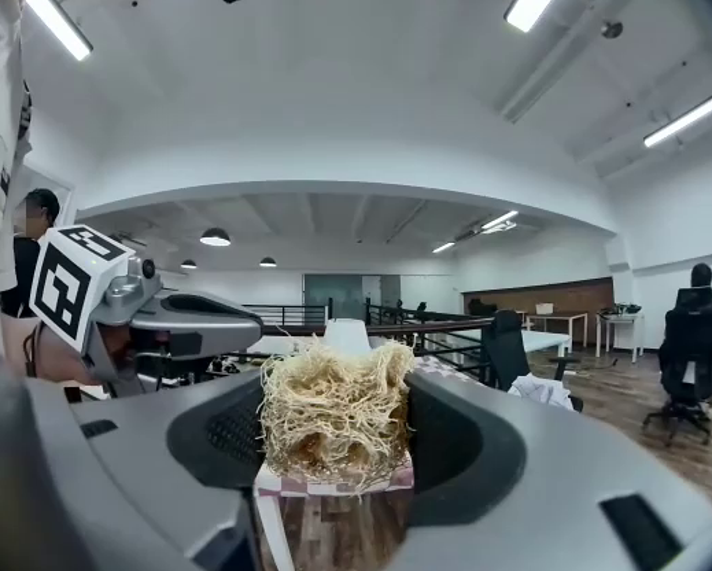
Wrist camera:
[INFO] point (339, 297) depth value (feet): 24.2
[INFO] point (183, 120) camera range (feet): 4.5
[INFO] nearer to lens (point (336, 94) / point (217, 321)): point (217, 321)
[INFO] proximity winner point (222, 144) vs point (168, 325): point (168, 325)
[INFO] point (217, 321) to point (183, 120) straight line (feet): 9.0
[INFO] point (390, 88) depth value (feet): 5.5
